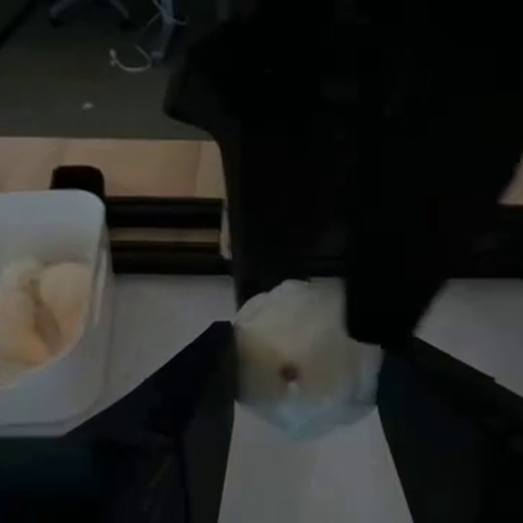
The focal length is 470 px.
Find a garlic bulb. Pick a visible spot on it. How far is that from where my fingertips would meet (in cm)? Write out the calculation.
Where the fingertips would meet: pixel (311, 348), depth ≈ 11.0 cm
Garlic bulb: pixel (294, 362), depth ≈ 10.2 cm
Forward = object depth - fingertip depth = 10.2 - 11.0 = -0.8 cm
Right of the fingertips ≈ -0.4 cm
Down from the fingertips ≈ 0.2 cm
Straight-line distance = √(forward² + right² + down²) = √((-0.8)² + (-0.4)² + 0.2²) = 0.9 cm
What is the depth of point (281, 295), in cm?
11.1
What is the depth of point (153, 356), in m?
0.34
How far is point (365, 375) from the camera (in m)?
0.10
